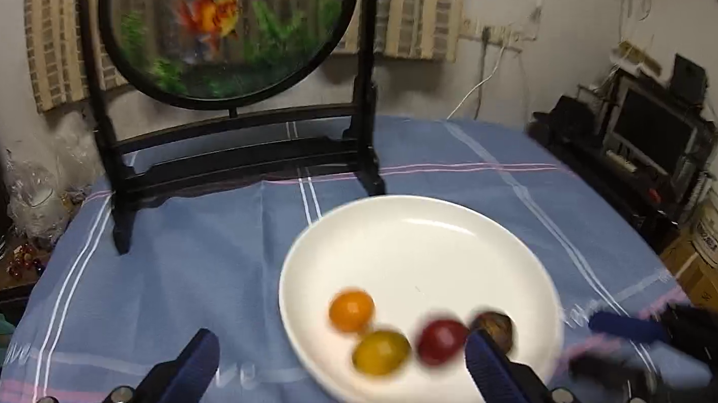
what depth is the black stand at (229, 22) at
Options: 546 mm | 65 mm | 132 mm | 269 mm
269 mm
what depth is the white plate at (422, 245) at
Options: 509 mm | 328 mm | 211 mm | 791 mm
328 mm
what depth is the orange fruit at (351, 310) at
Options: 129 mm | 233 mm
233 mm
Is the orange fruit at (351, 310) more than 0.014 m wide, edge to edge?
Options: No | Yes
Yes
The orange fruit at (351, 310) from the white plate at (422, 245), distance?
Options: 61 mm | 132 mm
132 mm
